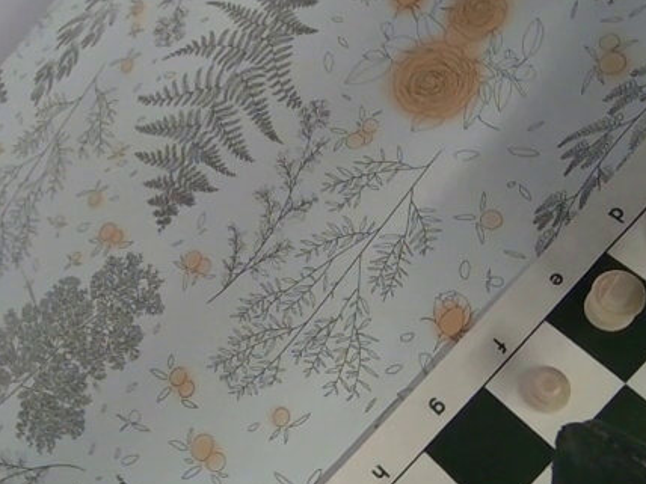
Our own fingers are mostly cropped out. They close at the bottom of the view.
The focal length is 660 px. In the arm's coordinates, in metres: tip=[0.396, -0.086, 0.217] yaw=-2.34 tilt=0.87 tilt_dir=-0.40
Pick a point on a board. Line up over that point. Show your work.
Board: pixel (452, 460)
Going straight down, the gripper lands at: (440, 465)
Error right in the picture ≈ 0.006 m
Error up in the picture ≈ 0.001 m
Picture right, in the arm's axes = (cos(yaw), sin(yaw)) = (cos(-2.34), sin(-2.34)) = (-0.696, -0.718)
Picture up, in the arm's axes = (-sin(yaw), cos(yaw)) = (0.718, -0.696)
Move = error right × picture right + error up × picture up = 0.006 × (-0.696, -0.718) + 0.001 × (0.718, -0.696) = (-0.003, -0.005) m
New position = tip + move = (0.396, -0.086) + (-0.003, -0.005) = (0.393, -0.091) m
Distance to move = √((-0.003)² + (-0.005)²) = 0.006 m
Lined up before the move (within 0.02 m)? 0.006 < 0.02, so yes
